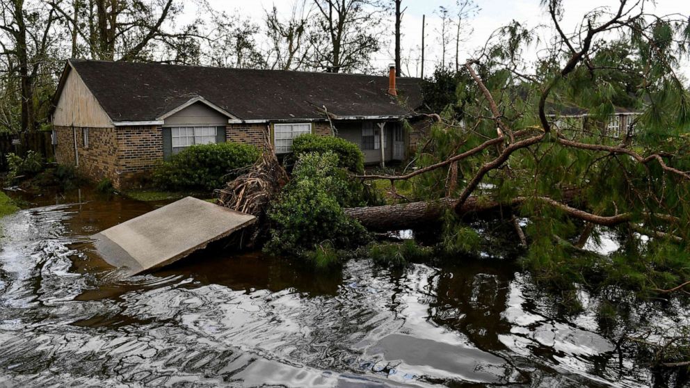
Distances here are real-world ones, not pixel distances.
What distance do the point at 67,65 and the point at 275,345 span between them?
16796 mm

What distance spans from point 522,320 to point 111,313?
15.7 ft

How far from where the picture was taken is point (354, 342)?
5.74 m

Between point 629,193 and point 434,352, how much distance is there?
8.11 ft

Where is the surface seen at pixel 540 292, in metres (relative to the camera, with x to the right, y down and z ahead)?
(2.62, 1.32, 7.31)

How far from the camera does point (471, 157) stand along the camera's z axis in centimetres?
905

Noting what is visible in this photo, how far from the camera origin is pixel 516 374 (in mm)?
5039

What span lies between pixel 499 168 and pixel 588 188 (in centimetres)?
234

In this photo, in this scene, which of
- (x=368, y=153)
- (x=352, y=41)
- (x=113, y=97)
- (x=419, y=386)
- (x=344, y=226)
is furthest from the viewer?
(x=352, y=41)

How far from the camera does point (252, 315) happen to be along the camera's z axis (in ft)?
21.3

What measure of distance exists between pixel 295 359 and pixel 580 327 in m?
3.22

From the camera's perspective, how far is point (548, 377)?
16.3 ft

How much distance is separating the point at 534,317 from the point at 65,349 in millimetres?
5099

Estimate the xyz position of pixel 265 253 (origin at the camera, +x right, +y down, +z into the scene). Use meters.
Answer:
(-1.33, 0.99, 9.12)

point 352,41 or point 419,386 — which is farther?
point 352,41

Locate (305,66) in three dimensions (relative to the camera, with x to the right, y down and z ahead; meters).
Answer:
(-2.41, -7.68, 32.91)

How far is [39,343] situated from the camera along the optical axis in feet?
18.2

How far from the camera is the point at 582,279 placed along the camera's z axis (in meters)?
7.02

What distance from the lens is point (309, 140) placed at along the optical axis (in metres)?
18.5

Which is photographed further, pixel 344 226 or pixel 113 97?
pixel 113 97

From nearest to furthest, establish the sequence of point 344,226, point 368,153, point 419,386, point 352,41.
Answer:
point 419,386 → point 344,226 → point 368,153 → point 352,41

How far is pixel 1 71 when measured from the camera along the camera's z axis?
22.2 meters

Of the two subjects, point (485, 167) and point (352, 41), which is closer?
point (485, 167)
